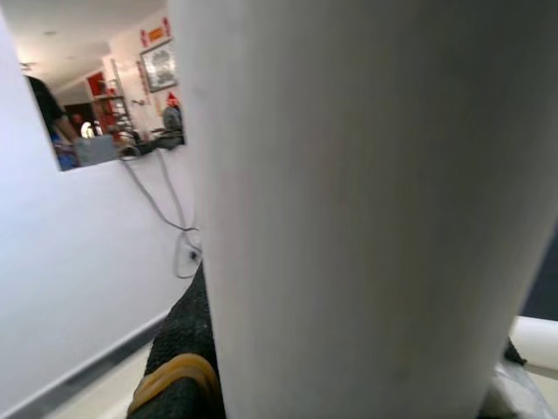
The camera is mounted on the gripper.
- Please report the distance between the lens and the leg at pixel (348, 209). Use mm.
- Around 49 mm.
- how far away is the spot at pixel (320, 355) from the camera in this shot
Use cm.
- Around 6 cm.
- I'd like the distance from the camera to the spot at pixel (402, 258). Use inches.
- Around 2 in.
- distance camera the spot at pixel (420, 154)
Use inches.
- Around 2 in.
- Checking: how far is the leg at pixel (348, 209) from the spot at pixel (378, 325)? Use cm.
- Around 2 cm.
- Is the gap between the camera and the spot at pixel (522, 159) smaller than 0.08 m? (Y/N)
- Y.
